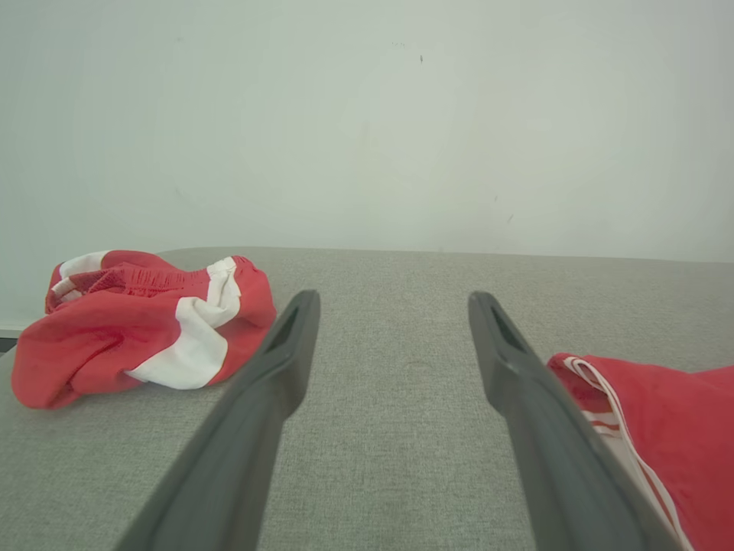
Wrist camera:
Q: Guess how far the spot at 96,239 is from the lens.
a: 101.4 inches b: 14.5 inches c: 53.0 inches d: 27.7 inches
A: d
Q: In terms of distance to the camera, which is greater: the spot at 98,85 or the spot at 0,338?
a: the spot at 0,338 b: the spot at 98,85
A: a
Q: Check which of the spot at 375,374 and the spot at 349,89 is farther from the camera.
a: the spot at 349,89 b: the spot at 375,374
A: a
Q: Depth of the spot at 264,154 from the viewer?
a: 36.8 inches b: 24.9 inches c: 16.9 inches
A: b
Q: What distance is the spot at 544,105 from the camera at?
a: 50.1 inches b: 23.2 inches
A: b
